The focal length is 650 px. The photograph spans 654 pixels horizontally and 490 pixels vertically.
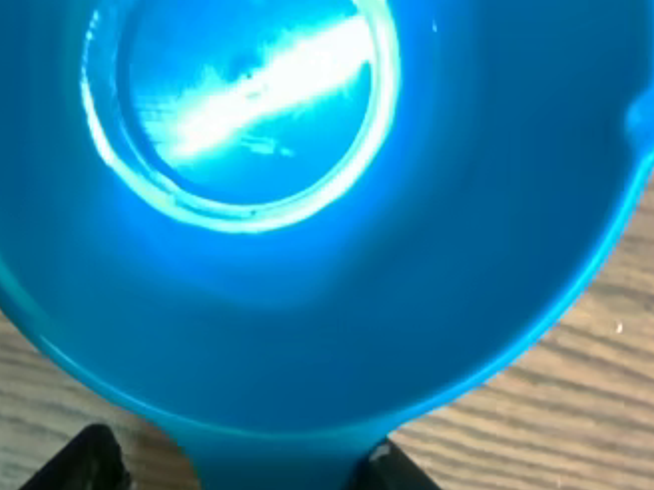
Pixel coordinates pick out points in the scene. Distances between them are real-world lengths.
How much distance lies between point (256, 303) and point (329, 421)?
25mm

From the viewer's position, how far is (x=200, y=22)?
0.342 ft

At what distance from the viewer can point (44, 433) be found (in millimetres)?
120

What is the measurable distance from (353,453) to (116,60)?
0.228ft

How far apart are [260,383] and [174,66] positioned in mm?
54

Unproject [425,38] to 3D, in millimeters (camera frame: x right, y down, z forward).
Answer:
(16, -33, 107)

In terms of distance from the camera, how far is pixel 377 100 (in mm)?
113

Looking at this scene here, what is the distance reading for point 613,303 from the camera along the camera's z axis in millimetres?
150

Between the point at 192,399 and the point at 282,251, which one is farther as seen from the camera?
the point at 282,251

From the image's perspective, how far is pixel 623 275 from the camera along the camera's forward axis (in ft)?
0.49

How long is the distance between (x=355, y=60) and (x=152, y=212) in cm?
4.3

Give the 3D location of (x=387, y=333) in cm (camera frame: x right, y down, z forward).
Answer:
(0.8, 1.2, 9.3)

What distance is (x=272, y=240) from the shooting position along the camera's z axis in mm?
109

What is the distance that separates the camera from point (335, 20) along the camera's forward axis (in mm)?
110

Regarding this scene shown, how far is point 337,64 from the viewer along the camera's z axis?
112 millimetres

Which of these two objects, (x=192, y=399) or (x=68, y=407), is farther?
(x=68, y=407)

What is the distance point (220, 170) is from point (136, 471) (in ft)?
0.21

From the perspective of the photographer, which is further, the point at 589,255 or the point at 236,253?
the point at 236,253

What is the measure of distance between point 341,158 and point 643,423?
0.333 feet

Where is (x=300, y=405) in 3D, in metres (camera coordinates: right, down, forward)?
(-0.004, 0.021, 0.086)

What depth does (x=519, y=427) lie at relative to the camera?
0.15 metres
